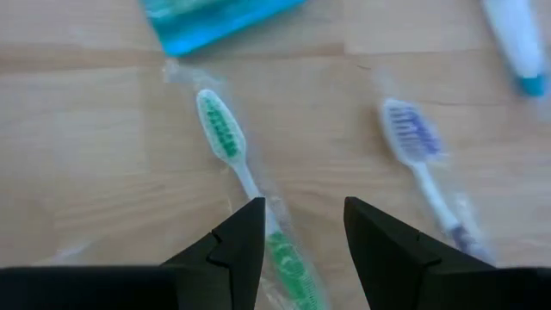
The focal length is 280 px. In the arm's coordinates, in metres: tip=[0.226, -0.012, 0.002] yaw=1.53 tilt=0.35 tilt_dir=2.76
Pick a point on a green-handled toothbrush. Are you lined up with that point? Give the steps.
Green-handled toothbrush: pixel (250, 186)
Spot straight below the gripper: (295, 199)
Offset right in the image ≈ -0.020 m
Offset up in the image ≈ 0.005 m
Image right, in the arm's axes = (cos(yaw), sin(yaw)) = (cos(1.53), sin(1.53)) = (0.041, 0.999)
Image up, in the arm's axes = (-sin(yaw), cos(yaw)) = (-0.999, 0.041)
Move = offset right × image right + offset up × image up = -0.020 × (0.041, 0.999) + 0.005 × (-0.999, 0.041) = (-0.006, -0.020) m
Target = tip + move = (0.226, -0.012) + (-0.006, -0.020) = (0.220, -0.032) m
Distance to move = √((-0.006)² + (-0.020)²) = 0.021 m
Lined up (within 0.02 m)? 0.021 ≥ 0.02, so no
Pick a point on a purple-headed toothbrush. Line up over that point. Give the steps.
Purple-headed toothbrush: pixel (408, 131)
Spot straight below the gripper: (295, 199)
Offset right in the image ≈ 0.053 m
Offset up in the image ≈ 0.030 m
Image right, in the arm's axes = (cos(yaw), sin(yaw)) = (cos(1.53), sin(1.53)) = (0.041, 0.999)
Image up, in the arm's axes = (-sin(yaw), cos(yaw)) = (-0.999, 0.041)
Move = offset right × image right + offset up × image up = 0.053 × (0.041, 0.999) + 0.030 × (-0.999, 0.041) = (-0.028, 0.054) m
Target = tip + move = (0.226, -0.012) + (-0.028, 0.054) = (0.198, 0.042) m
Distance to move = √((-0.028)² + 0.054²) = 0.061 m
Lined up already (within 0.02 m)? 0.061 ≥ 0.02, so no
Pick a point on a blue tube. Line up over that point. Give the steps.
Blue tube: pixel (215, 17)
Spot straight below the gripper: (295, 199)
Offset right in the image ≈ -0.034 m
Offset up in the image ≈ 0.078 m
Image right, in the arm's axes = (cos(yaw), sin(yaw)) = (cos(1.53), sin(1.53)) = (0.041, 0.999)
Image up, in the arm's axes = (-sin(yaw), cos(yaw)) = (-0.999, 0.041)
Move = offset right × image right + offset up × image up = -0.034 × (0.041, 0.999) + 0.078 × (-0.999, 0.041) = (-0.079, -0.031) m
Target = tip + move = (0.226, -0.012) + (-0.079, -0.031) = (0.147, -0.043) m
Distance to move = √((-0.079)² + (-0.031)²) = 0.085 m
Lined up already (within 0.02 m)? 0.085 ≥ 0.02, so no
